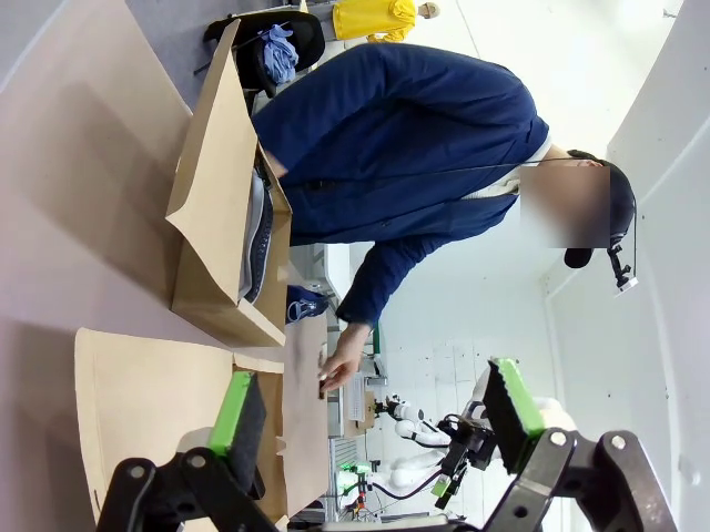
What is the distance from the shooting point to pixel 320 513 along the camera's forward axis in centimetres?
221.0

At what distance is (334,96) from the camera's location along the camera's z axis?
23.17 inches

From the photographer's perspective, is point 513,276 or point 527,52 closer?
point 527,52

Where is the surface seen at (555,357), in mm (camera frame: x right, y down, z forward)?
(2059, 879, 3725)

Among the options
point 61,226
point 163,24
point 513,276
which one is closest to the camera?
point 61,226

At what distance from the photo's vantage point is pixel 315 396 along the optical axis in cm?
108.5

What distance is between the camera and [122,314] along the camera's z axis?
13.40 inches

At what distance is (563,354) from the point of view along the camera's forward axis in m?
3.644

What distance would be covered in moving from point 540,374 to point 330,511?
2.742 m

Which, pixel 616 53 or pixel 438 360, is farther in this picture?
pixel 438 360

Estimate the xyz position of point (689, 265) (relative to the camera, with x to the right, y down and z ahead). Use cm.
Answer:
(208.9, -4.0, 189.0)

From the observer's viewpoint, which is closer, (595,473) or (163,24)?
(595,473)

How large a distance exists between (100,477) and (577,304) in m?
3.933

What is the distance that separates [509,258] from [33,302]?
418.4cm

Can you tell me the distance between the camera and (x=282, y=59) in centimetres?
187.9

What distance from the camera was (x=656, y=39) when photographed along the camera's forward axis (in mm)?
1918

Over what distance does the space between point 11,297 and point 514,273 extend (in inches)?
167.08

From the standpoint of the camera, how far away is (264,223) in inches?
22.47

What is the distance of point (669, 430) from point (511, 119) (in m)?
2.572

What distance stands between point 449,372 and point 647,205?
7.860ft

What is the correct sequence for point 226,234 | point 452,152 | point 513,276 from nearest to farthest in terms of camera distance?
point 226,234
point 452,152
point 513,276

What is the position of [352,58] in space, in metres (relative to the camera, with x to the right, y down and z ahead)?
(-0.004, -0.341, 0.581)

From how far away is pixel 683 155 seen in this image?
6.107 feet
